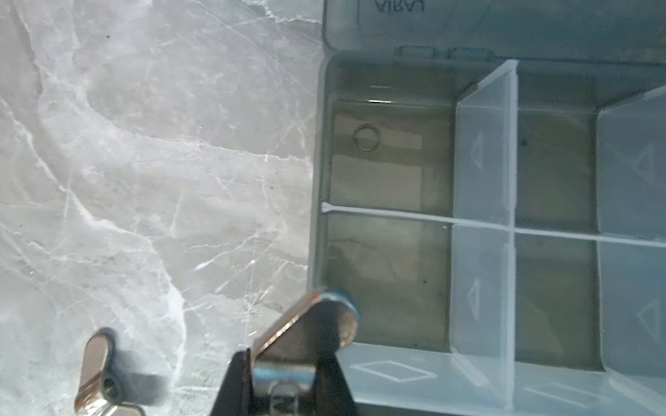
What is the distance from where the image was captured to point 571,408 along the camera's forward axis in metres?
0.158

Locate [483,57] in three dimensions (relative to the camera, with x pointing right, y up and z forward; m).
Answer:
(0.064, 0.062, 0.157)

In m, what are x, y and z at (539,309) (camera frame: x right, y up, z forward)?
(0.104, -0.047, 0.202)

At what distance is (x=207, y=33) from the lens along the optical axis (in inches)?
7.70

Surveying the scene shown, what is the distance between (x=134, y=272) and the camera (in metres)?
0.194

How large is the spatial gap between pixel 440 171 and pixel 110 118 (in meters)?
0.194

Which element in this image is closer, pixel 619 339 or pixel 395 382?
pixel 395 382

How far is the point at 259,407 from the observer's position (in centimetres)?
7.7

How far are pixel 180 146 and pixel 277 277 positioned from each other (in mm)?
91

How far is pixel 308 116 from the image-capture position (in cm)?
19.9

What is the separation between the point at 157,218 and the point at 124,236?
0.87 inches

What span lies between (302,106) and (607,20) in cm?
17.2

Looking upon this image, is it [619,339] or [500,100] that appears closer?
[500,100]

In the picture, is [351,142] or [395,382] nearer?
[395,382]

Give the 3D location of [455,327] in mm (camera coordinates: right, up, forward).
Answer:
(59, -54, 191)

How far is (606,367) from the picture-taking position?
202 mm

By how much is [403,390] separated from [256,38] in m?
0.182

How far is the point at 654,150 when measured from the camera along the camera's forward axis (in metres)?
0.174

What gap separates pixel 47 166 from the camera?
0.191 metres

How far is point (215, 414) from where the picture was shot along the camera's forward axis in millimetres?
72

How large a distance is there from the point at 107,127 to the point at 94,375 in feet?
0.436
